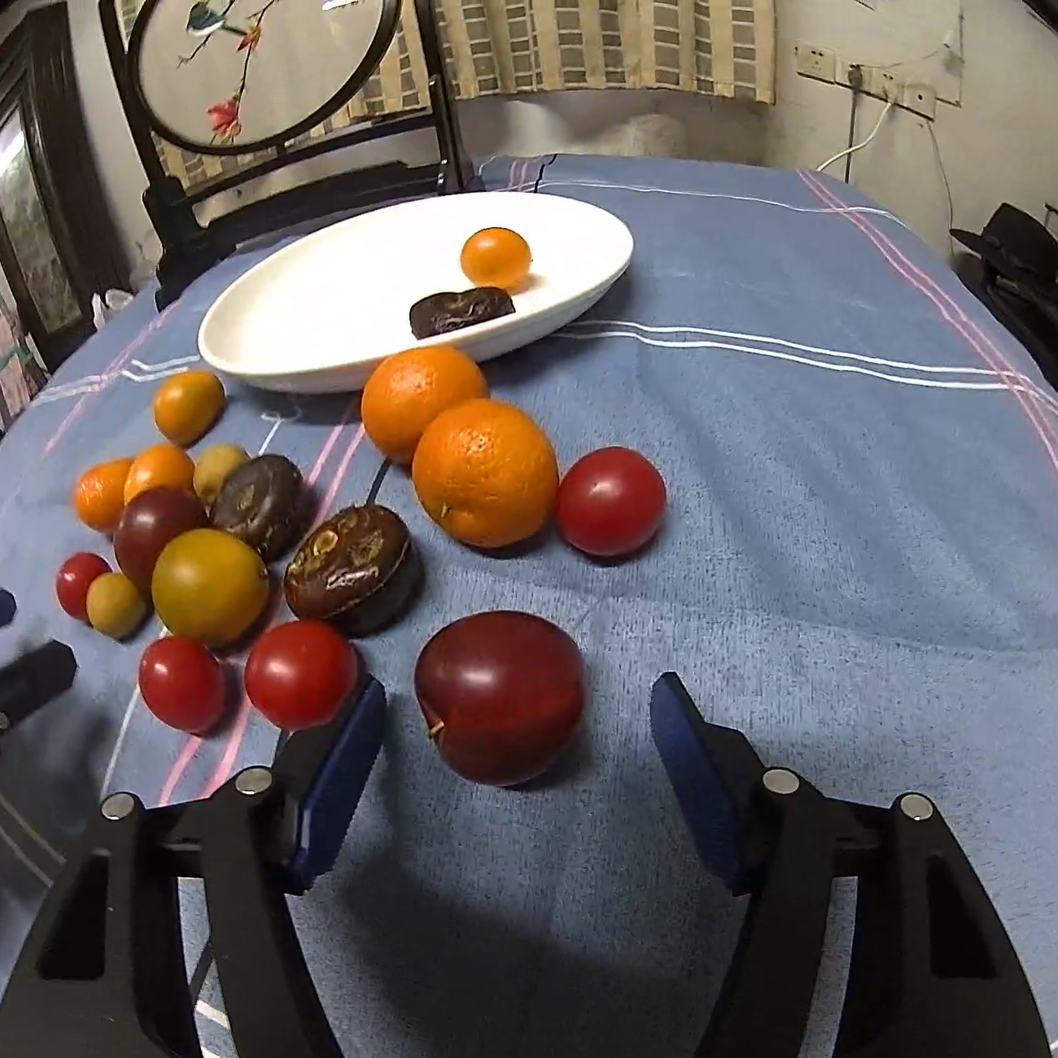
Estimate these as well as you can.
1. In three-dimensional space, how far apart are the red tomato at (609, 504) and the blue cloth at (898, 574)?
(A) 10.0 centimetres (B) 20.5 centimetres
(A) 10.0 centimetres
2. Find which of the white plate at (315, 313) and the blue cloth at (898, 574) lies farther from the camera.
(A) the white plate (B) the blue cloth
(A) the white plate
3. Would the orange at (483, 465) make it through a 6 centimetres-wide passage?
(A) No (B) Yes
(B) Yes
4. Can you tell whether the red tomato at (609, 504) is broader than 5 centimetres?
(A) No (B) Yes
(A) No
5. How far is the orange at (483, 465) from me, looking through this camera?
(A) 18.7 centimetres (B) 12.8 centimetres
(B) 12.8 centimetres
